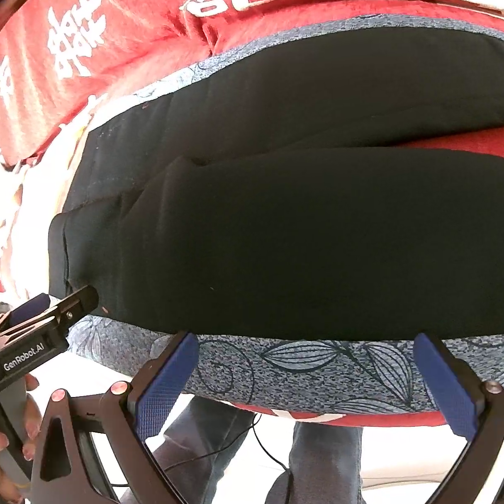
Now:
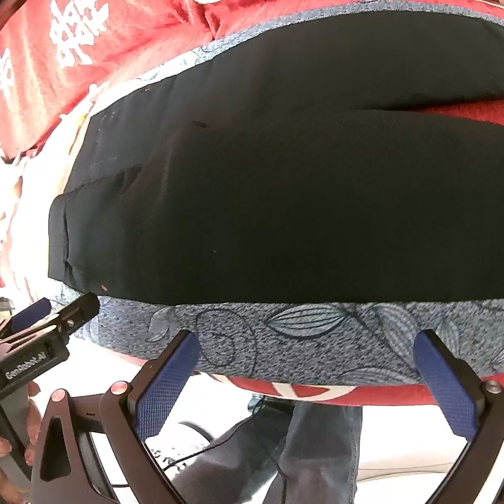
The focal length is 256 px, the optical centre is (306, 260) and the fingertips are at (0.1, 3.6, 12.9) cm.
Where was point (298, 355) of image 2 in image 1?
[293, 386]
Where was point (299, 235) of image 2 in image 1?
[294, 275]
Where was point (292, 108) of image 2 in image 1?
[290, 136]
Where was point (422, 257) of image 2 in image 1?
[414, 298]
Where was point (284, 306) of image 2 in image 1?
[279, 342]
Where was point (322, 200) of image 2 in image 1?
[317, 241]
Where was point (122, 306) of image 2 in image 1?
[123, 330]
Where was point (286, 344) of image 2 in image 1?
[281, 376]
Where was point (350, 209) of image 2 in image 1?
[345, 251]
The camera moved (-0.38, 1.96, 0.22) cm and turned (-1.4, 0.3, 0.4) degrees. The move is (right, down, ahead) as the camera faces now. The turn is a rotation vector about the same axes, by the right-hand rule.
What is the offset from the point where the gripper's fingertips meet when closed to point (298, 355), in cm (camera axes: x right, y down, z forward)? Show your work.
Same point in image 1: (293, 386)
Lens distortion: too large to triangulate
Estimated depth ≈ 15.7 cm
Right of the camera ≈ -0.6 cm
Down from the camera ≈ 6.1 cm
From the fingertips = (right, down, depth) - fingertips = (-0.6, 6.1, 15.7) - (0.1, 3.6, 12.9) = (-0.7, 2.5, 2.8) cm
Between the fingers? no
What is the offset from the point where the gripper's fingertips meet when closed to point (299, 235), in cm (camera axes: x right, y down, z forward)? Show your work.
Same point in image 1: (294, 275)
Lens distortion: small
Corrected for the turn = (294, 275) rotated by (1.4, -0.3, -0.4) degrees = (293, 269)
Disparity in y = 269 - 235 = 34 px
Pixels from centre = 269 - 260 = 9 px
Depth = (focal length · move down - pixels from centre · move ahead) / disparity = (256 · 1.96 - 9 · 0.22) / 34 = (501.76 - 1.98) / 34 = 499.78 / 34 = 14.7 cm
Right of the camera = (x - centre x) · depth / focal length = (299 - 306) · 14.7 / 256 = -0.4 cm
Down from the camera = (y - centre y) · depth / focal length = (235 - 260) · 14.7 / 256 = -1.4 cm
From the fingertips = (right, down, depth) - fingertips = (-0.4, -1.4, 14.7) - (0.1, 3.6, 12.9) = (-0.5, -5.0, 1.8) cm
Between the fingers? no
